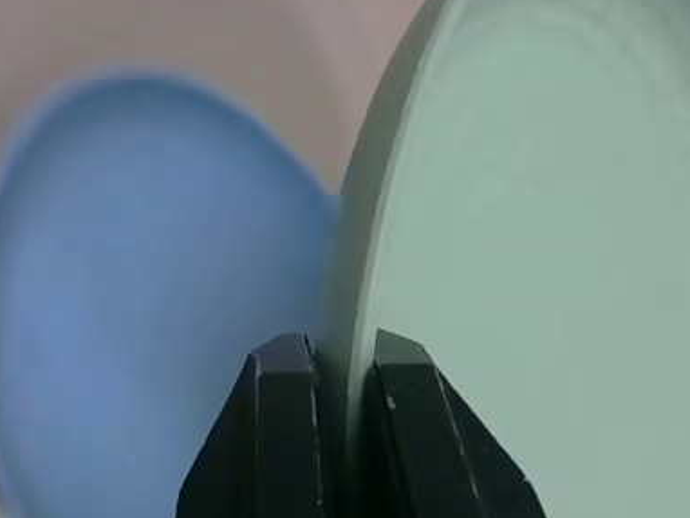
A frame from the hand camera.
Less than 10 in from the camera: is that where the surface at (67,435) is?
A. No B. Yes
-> B
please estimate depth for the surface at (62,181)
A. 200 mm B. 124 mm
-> A
